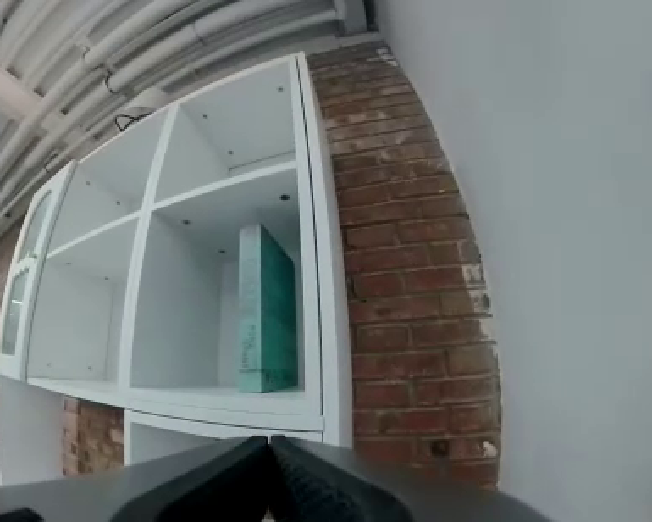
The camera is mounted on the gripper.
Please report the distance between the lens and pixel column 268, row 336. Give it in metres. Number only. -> 0.336
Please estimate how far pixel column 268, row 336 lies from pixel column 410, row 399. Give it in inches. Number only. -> 13.3
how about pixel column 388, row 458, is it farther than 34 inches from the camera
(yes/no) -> no
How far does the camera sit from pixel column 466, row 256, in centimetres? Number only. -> 57.6
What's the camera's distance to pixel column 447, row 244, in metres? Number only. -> 0.593
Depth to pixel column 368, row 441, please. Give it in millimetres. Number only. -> 449
